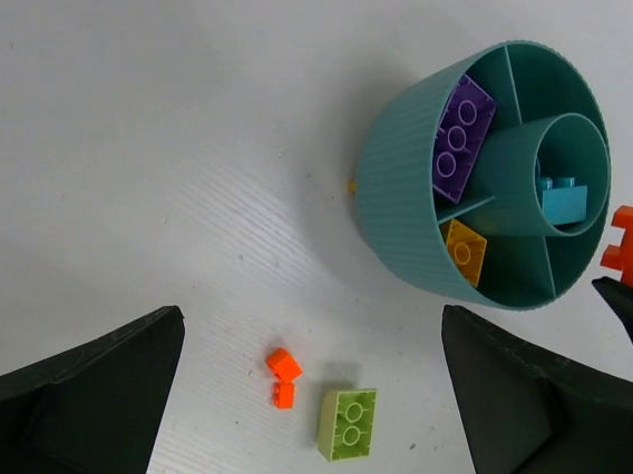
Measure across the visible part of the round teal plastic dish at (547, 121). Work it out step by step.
True size ~ 14.1 cm
Opposite edges: (363, 146), (608, 193)
Apparent size = sqrt((608 - 363)**2 + (193 - 146)**2) = 249 px
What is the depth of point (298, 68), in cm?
27.6
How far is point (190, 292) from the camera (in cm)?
25.6
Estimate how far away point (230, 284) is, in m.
0.27
